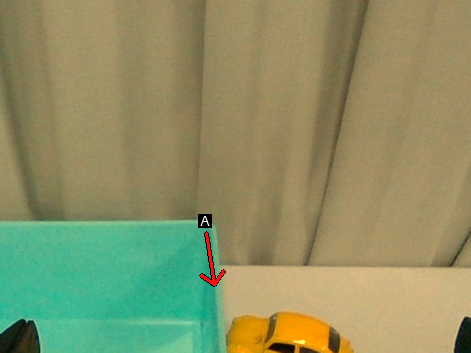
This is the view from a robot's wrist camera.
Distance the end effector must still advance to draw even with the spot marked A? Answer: About 21.6 cm along the axis.
